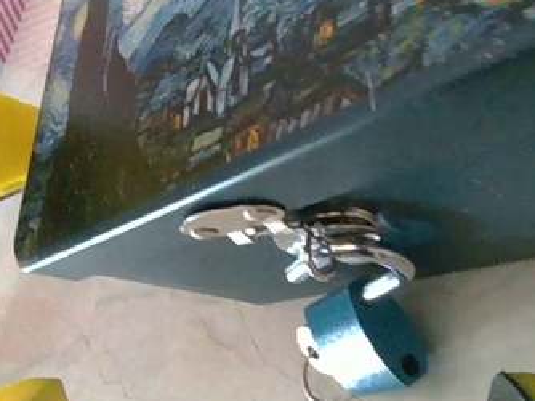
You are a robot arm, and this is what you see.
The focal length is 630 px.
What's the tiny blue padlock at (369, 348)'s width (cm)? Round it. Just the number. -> 2
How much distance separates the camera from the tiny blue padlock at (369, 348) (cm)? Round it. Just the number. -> 13
